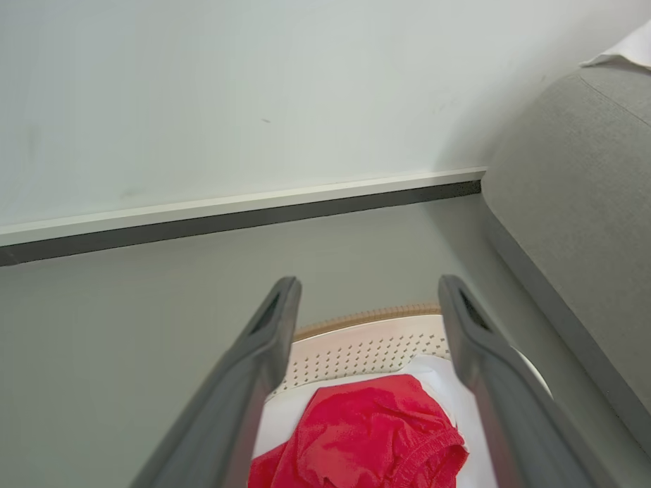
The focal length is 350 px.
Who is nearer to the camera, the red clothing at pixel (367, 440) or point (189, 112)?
The red clothing at pixel (367, 440)

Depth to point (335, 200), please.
Approx. 656 mm

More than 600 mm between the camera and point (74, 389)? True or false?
False

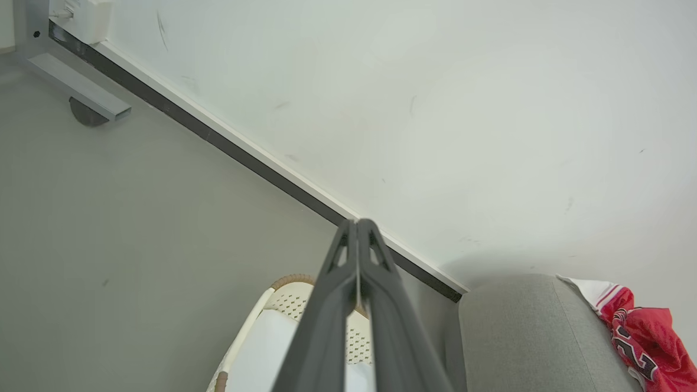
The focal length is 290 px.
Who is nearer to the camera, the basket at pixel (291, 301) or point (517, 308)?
The basket at pixel (291, 301)

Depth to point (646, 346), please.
Approx. 462 mm

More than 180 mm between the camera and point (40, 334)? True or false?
True

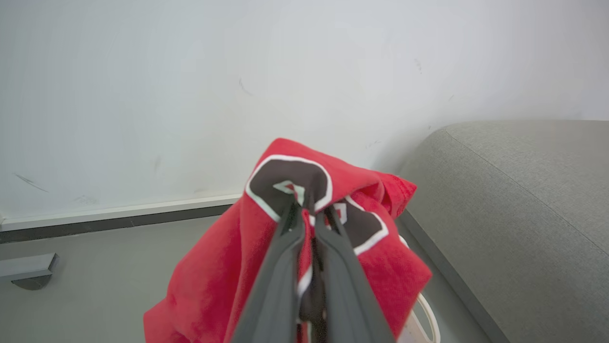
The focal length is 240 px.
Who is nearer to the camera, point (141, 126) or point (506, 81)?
Point (141, 126)

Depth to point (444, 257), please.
Approx. 547 mm

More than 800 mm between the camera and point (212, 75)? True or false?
False

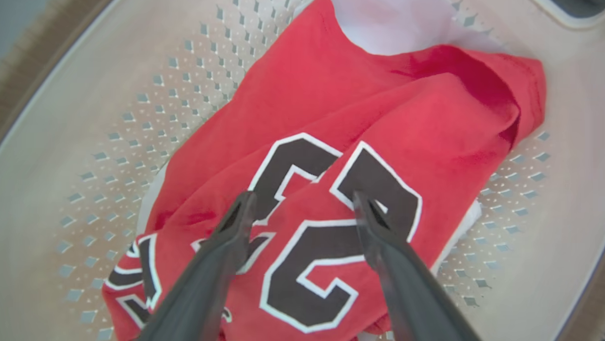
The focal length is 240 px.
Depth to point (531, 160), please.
Approx. 156 mm

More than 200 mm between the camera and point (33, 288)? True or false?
False

